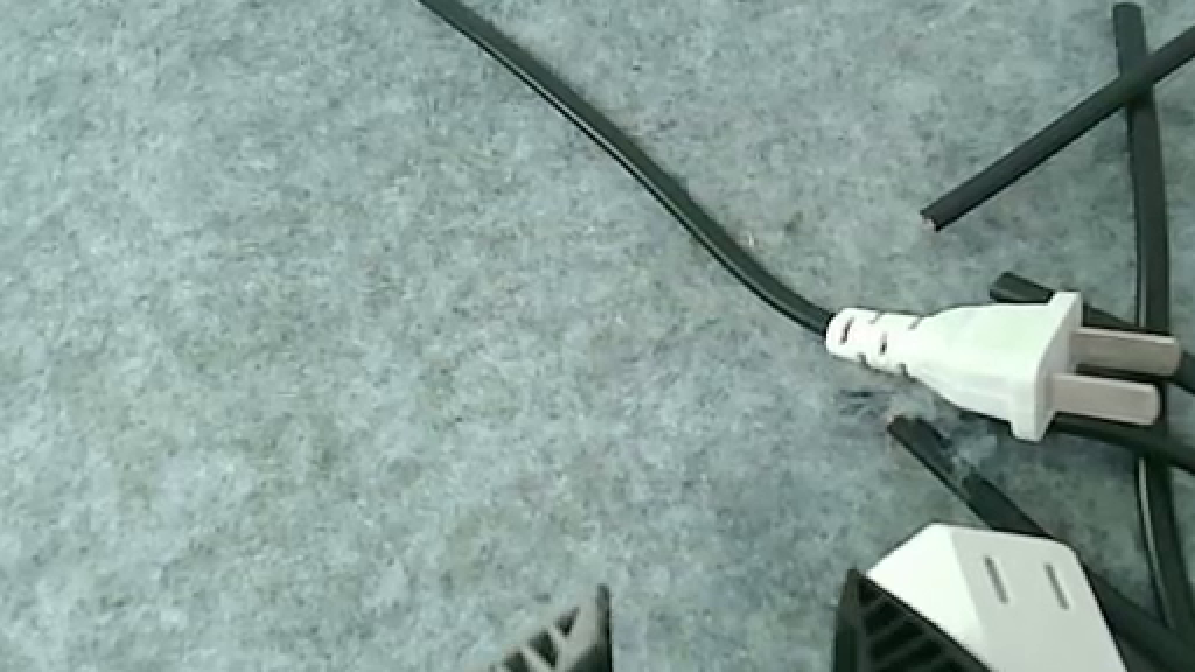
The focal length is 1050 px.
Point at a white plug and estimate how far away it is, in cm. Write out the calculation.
Location: (1002, 362)
Endpoints: (1000, 306), (1009, 422)
Size in the image = sqrt((1009 - 1000)^2 + (422 - 306)^2) = 116 px
Real size ≈ 1.9 cm
Distance from the camera = focal length * real size / size in the image = 1050 * 1.9 / 116 = 17.2 cm
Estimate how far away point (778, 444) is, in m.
0.181
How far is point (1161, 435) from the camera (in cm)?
16.6
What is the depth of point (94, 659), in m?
0.190
